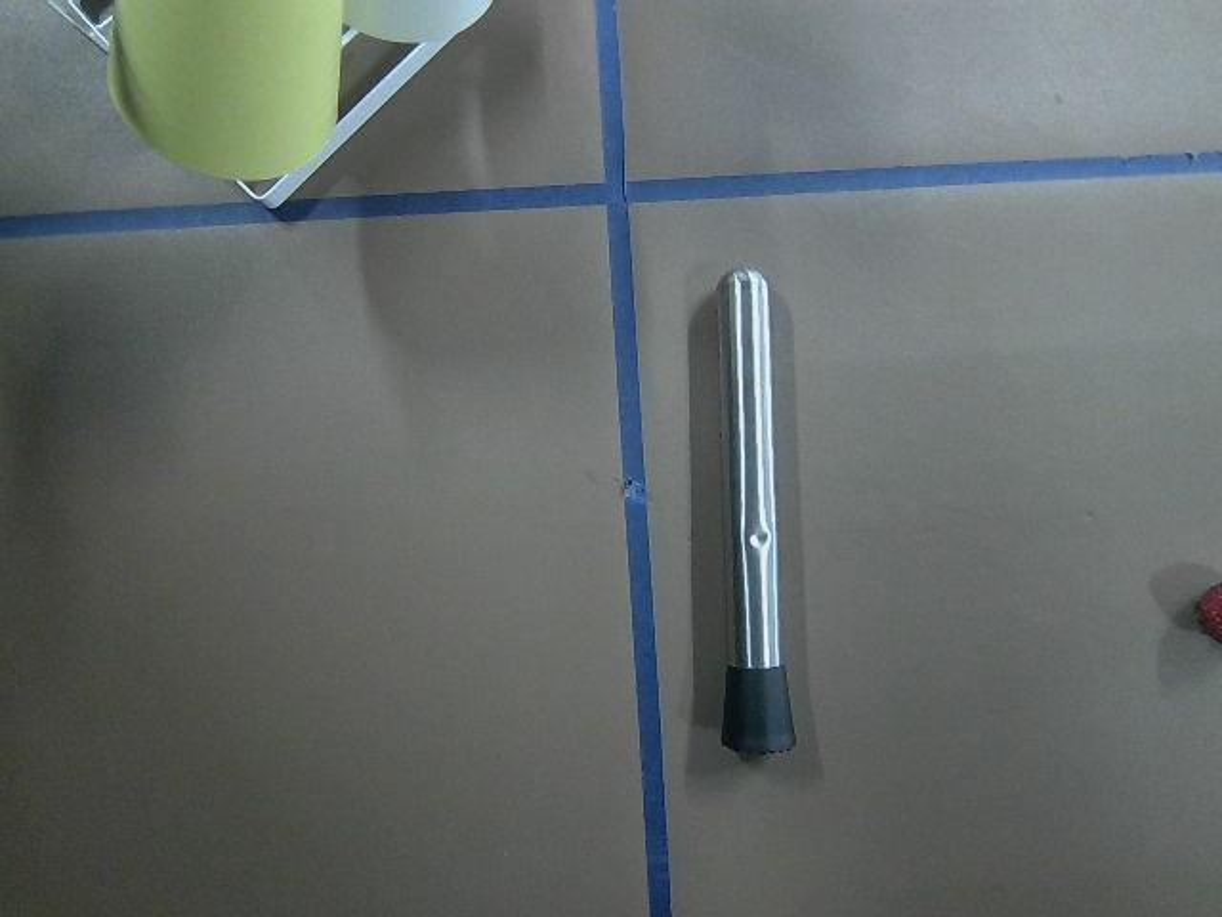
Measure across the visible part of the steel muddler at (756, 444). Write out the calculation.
Real span ≈ 20.7 cm
Opposite edges: (755, 270), (758, 757)
Apparent span = √((758 - 755)² + (757 - 270)²) = 487 px
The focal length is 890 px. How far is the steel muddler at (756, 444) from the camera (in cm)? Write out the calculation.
Distance from the camera = focal length × real span / apparent span = 890 × 20.7 / 487 = 37.8 cm
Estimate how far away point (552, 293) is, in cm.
39.9
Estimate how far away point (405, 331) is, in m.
0.396
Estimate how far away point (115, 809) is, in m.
0.389
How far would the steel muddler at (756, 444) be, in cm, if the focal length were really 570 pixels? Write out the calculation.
Distance from the camera = focal length × real span / apparent span = 570 × 20.7 / 487 = 24.2 cm
